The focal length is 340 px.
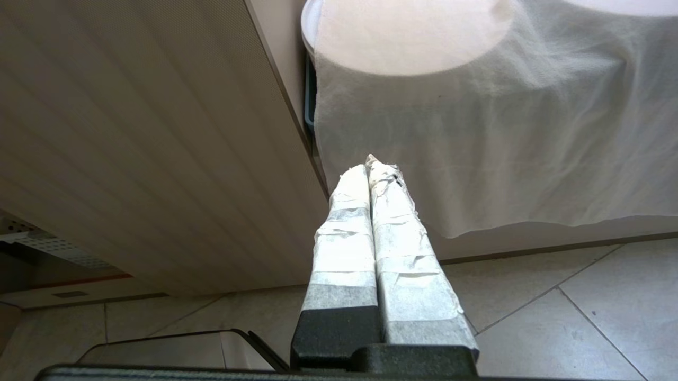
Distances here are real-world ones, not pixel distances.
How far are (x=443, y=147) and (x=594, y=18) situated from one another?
194mm

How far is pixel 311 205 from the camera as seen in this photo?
450mm

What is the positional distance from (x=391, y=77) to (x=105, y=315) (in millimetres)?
862

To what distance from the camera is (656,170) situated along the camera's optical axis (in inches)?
17.14

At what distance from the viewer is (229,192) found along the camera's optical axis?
417mm

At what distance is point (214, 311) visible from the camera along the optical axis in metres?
0.745

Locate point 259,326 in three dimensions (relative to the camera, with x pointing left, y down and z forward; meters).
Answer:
(0.173, 0.283, 0.712)

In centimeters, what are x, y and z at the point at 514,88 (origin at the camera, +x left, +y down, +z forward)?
(-17.3, -10.4, 33.5)

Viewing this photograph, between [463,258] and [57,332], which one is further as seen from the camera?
[57,332]

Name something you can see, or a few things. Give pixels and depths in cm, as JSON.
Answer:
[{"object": "white cloth", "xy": [503, 133], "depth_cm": 36.9}]

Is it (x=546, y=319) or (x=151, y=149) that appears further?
(x=546, y=319)

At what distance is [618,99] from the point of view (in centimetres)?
34.8

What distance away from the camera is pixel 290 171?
0.386 meters

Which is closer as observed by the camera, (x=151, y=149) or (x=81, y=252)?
(x=151, y=149)

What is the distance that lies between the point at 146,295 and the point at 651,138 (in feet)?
3.150

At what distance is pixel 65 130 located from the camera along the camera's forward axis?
0.321 metres

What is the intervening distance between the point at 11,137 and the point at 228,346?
0.339 m

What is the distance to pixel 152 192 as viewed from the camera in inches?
16.26
